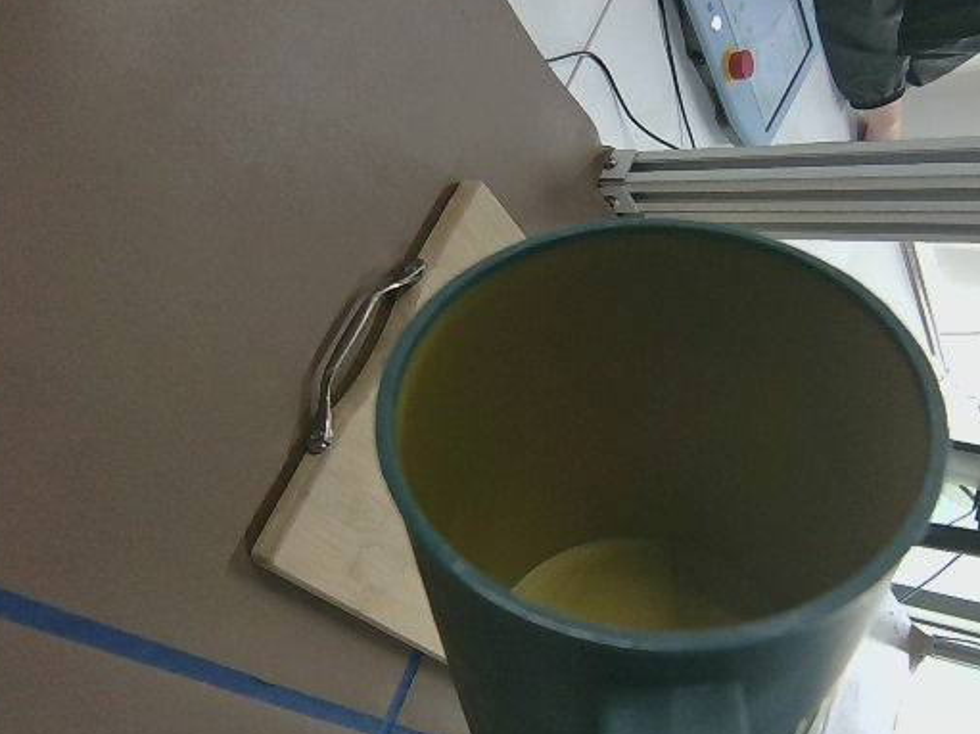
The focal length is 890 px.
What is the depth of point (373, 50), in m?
0.456
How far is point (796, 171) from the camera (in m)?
0.538
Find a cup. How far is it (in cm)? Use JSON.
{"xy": [649, 612], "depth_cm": 17.4}
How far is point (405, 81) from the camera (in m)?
0.475
